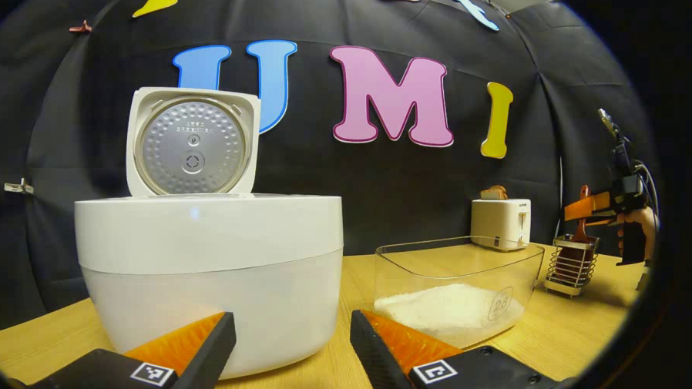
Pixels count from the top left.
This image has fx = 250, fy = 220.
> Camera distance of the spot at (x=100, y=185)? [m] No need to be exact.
0.44
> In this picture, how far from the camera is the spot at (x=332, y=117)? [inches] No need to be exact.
23
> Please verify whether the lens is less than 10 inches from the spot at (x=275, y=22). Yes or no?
No.
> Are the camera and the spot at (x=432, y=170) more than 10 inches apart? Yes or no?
Yes.
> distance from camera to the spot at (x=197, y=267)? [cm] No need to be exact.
12
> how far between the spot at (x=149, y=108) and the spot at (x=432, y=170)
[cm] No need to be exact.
70
